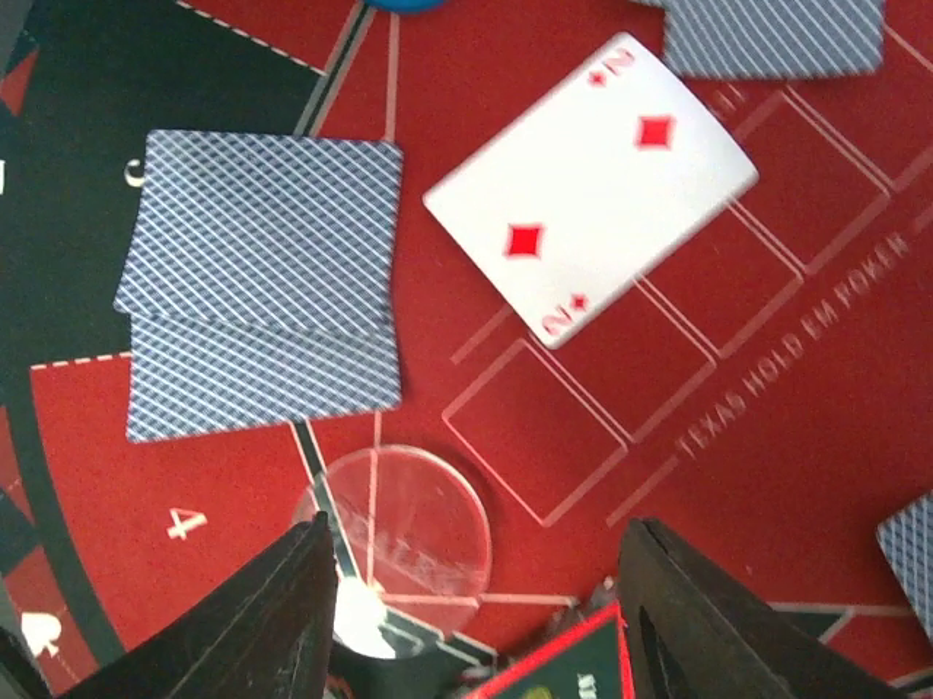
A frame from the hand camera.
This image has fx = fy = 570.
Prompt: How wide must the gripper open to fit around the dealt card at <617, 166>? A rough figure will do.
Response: 8 centimeters

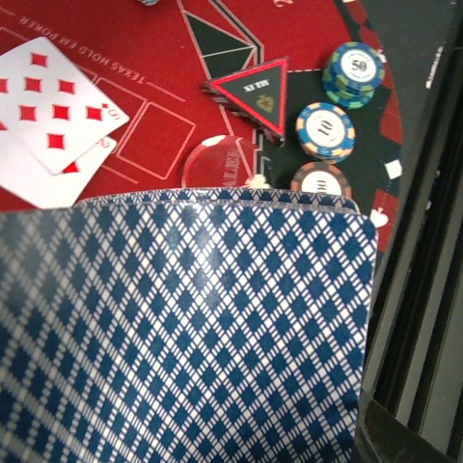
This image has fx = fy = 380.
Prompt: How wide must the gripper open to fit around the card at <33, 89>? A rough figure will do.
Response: 8 centimeters

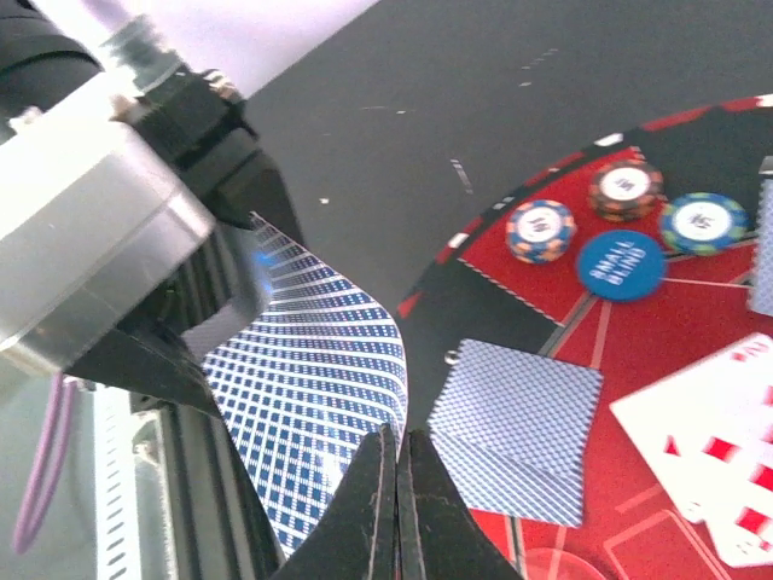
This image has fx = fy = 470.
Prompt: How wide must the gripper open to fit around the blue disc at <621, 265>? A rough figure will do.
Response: 5 centimeters

